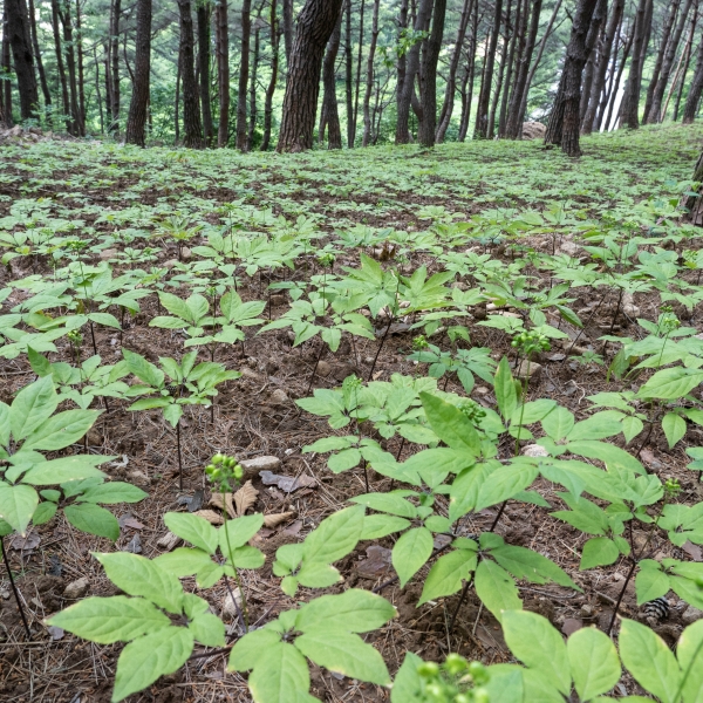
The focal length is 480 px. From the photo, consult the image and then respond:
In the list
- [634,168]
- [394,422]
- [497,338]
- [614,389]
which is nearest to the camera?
[394,422]

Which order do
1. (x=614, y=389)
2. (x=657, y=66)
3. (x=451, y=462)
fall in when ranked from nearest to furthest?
(x=451, y=462) < (x=614, y=389) < (x=657, y=66)

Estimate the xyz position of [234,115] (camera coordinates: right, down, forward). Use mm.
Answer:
(-6130, -12414, 25281)

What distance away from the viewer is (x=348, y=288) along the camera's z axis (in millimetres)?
2504

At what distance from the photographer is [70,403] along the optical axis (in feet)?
7.12

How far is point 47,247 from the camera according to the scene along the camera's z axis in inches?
123

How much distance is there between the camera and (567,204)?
18.4 feet

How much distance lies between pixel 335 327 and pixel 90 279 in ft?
4.39

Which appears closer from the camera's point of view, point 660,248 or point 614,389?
point 614,389

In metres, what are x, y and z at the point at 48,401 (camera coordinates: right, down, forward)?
(-0.82, 0.13, 1.30)

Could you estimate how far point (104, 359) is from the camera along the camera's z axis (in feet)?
8.41

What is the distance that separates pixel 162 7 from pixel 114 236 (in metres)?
23.8

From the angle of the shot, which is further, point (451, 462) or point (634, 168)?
point (634, 168)

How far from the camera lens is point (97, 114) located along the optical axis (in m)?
37.2

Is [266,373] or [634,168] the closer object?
[266,373]

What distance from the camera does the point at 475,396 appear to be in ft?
7.94

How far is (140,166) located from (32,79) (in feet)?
32.5

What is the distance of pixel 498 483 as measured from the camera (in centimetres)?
98

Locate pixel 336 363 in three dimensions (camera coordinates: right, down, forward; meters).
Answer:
(-0.08, 0.07, 2.65)

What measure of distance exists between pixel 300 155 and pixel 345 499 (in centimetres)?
863

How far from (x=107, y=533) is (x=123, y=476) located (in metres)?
0.70

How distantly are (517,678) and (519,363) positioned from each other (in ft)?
6.62

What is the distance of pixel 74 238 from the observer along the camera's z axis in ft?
10.9
